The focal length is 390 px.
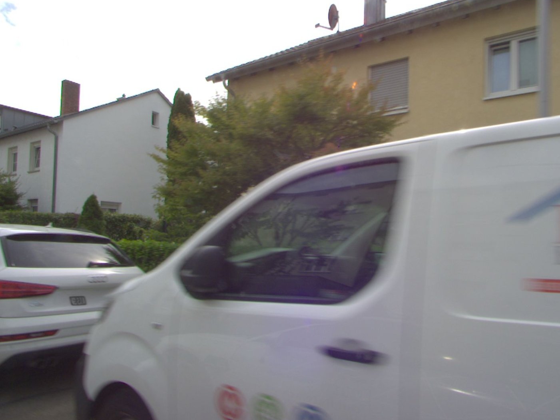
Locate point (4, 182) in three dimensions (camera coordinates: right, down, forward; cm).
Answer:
(-1157, -111, 1800)

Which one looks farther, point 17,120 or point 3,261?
point 17,120

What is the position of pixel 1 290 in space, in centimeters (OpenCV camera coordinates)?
(-241, 68, 369)

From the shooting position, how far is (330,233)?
62.8 inches

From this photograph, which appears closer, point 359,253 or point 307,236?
point 307,236

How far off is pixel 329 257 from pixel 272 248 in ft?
4.83

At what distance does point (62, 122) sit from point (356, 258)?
19049mm

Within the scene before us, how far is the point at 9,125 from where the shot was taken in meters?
25.8

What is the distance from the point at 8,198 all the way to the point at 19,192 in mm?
1417

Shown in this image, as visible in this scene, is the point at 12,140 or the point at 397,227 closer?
the point at 397,227

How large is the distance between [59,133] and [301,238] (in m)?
20.0

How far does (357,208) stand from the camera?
5.03 feet

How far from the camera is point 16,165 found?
867 inches

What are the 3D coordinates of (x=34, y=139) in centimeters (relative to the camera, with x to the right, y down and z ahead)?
(-1166, -325, 2035)

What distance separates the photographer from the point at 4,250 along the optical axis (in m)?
4.00

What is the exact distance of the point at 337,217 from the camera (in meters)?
1.54

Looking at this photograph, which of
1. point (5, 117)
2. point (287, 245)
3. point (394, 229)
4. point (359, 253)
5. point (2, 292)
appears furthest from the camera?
point (5, 117)

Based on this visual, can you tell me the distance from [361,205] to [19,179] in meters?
23.6

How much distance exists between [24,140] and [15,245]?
791 inches

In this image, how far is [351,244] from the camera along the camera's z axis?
10.5 ft

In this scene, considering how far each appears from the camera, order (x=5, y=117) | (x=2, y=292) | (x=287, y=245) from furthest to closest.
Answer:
(x=5, y=117) > (x=2, y=292) > (x=287, y=245)

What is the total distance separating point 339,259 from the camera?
3.27 m

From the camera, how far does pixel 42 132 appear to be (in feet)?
65.5
